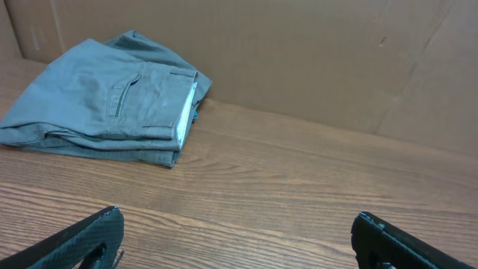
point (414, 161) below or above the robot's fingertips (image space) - above
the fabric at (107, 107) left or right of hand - left
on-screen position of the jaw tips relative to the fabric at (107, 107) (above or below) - below
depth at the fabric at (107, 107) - 0.378m
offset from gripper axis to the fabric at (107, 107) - left: 0.208m, down: 0.055m
